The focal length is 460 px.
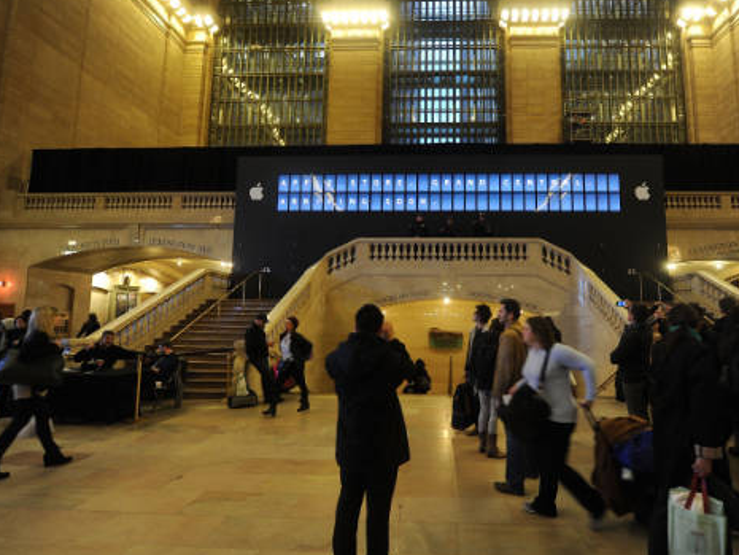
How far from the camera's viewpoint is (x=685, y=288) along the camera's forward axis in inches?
472

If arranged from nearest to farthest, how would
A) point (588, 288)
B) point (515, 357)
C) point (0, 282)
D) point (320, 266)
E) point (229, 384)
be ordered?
point (515, 357) < point (229, 384) < point (588, 288) < point (320, 266) < point (0, 282)

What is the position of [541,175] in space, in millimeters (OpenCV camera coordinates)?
(5754, -3392, 14843)

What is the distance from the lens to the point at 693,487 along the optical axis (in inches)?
87.1

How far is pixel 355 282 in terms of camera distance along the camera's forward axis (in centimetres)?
1336

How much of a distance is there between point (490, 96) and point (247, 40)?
13.9 m

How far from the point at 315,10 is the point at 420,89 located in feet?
24.3

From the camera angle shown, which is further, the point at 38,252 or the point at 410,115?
the point at 410,115

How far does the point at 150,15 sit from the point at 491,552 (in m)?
28.9

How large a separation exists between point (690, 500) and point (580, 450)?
9.78ft

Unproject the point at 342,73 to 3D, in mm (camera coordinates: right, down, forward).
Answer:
(-1293, -10681, 24615)

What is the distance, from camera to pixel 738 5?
20300 mm

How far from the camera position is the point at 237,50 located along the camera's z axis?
27.0 metres

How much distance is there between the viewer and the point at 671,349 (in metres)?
2.67

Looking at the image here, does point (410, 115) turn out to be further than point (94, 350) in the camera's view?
Yes

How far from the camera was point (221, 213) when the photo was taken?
57.2ft

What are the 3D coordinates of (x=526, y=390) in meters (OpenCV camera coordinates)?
(1.12, 0.80, 3.16)

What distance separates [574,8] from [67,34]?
77.9 ft

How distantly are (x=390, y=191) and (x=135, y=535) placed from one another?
531 inches

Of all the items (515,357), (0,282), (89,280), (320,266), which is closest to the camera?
(515,357)

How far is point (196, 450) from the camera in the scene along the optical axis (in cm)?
538

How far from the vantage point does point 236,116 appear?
88.0ft

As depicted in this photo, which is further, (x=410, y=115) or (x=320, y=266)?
(x=410, y=115)
